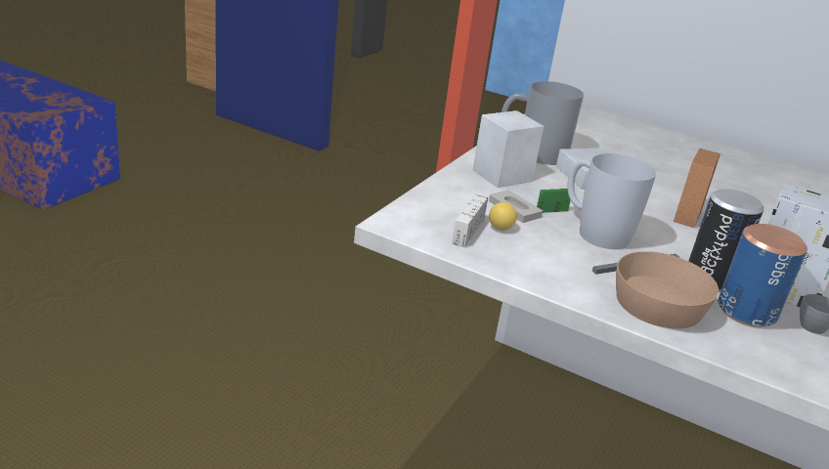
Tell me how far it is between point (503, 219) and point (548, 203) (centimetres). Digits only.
11.6
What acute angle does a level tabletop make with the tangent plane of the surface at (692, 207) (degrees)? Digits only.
90
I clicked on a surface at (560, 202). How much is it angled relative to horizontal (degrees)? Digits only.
90
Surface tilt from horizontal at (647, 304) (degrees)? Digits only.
80
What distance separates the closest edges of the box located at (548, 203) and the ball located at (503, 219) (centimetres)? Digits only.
6.7
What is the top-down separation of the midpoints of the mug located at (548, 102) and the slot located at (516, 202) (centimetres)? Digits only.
24.4
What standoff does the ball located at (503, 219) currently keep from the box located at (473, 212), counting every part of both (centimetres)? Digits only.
0.8
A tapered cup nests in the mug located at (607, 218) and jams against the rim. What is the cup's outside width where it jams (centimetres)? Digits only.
8.7
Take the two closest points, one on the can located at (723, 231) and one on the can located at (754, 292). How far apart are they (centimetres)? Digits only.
0.6
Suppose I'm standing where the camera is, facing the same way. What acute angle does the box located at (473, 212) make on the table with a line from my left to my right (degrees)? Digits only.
69
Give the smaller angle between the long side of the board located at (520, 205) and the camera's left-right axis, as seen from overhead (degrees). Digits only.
53
